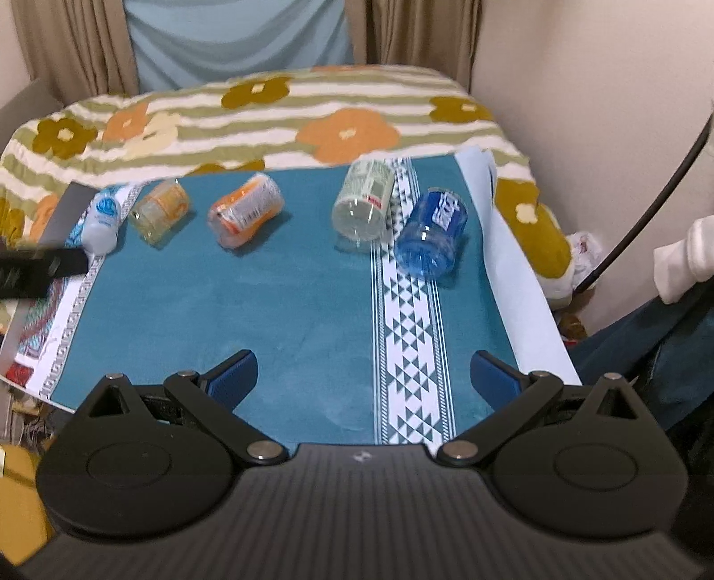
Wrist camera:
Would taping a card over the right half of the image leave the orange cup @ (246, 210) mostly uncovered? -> Yes.
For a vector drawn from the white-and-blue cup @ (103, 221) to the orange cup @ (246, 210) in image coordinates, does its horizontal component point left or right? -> Right.
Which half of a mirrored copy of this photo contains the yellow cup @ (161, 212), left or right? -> Right.
